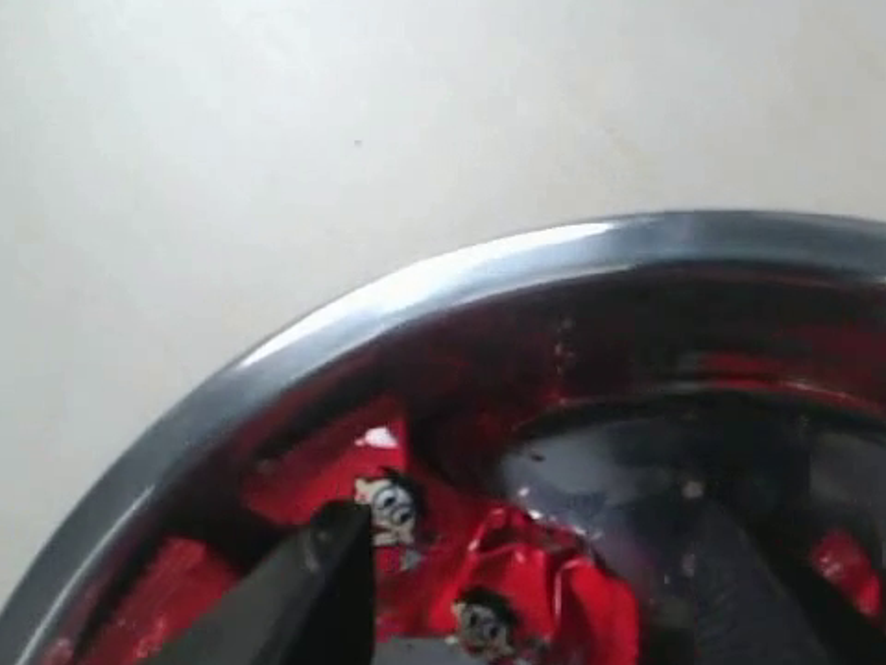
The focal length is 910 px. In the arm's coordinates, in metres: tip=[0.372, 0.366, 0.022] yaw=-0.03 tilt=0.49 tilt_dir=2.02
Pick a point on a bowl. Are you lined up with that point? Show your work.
Bowl: at (510, 263)
Where the gripper would land: (577, 533)
Gap right in the picture ~ -0.003 m
Gap up in the picture ~ 0.039 m
Picture right, in the arm's axes = (cos(yaw), sin(yaw)) = (cos(-0.03), sin(-0.03)) = (1.000, -0.030)
Picture up, in the arm's axes = (-sin(yaw), cos(yaw)) = (0.030, 1.000)
Move = gap right * picture right + gap up * picture up = -0.003 * (1.000, -0.030) + 0.039 * (0.030, 1.000) = (-0.002, 0.039) m
Goal = tip + move = (0.372, 0.366) + (-0.002, 0.039) = (0.370, 0.405) m
Length of the move = sqrt((-0.002)**2 + 0.039**2) = 0.039 m
Lined up (within 0.02 m)? 0.039 >= 0.02, so no
